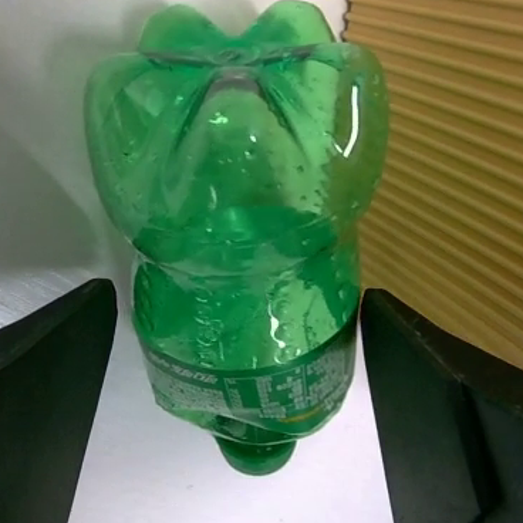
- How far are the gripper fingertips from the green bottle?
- The green bottle lies roughly 2.4 in from the fingertips.
